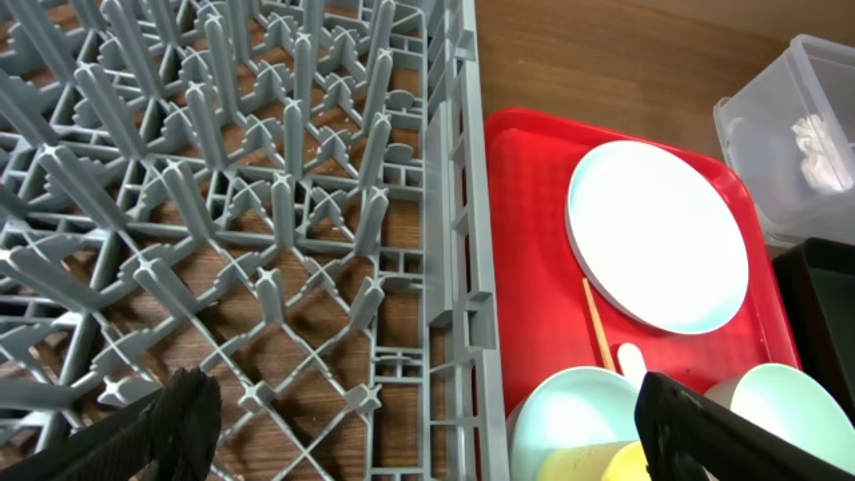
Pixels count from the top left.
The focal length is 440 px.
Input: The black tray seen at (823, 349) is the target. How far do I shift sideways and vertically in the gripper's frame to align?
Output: right 33.6 cm; down 17.0 cm
